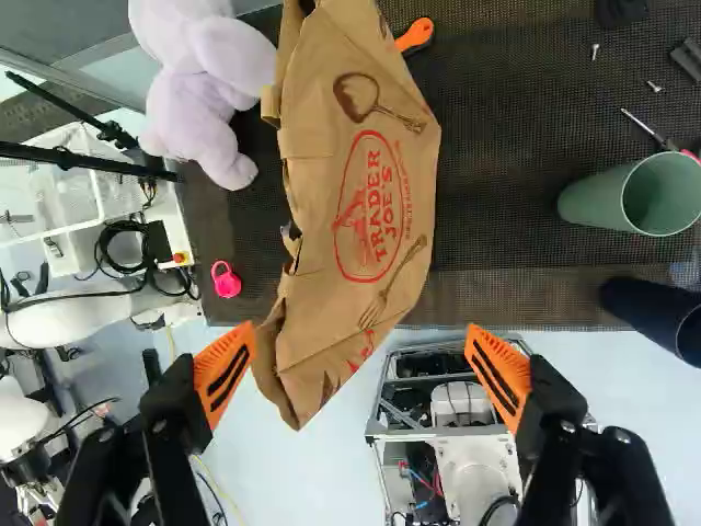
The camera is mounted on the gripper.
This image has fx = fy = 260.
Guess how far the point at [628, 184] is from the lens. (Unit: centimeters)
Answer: about 35.5 cm
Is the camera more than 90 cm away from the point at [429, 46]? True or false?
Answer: false
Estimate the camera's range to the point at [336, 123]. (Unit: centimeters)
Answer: about 23.5 cm
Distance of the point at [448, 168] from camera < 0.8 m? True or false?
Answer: true
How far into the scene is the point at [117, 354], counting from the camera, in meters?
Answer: about 1.692 m
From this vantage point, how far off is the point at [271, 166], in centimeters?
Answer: about 54.5 cm
